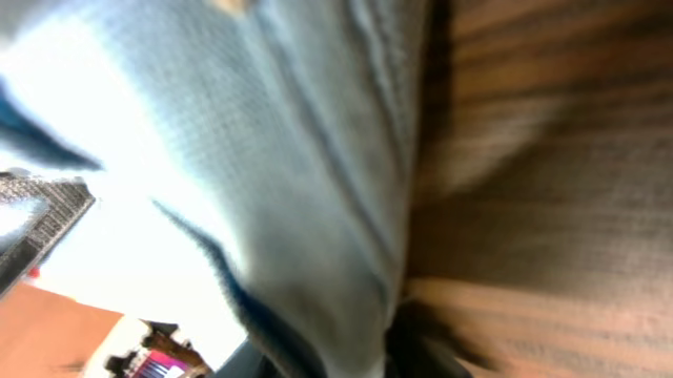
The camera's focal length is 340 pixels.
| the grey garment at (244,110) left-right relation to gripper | left |
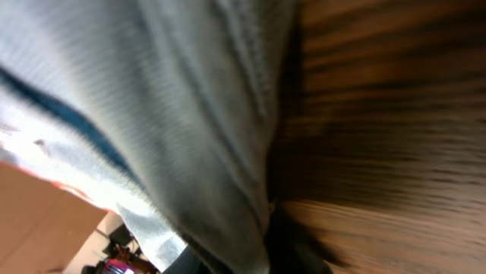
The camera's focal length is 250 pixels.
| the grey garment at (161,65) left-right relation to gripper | left |
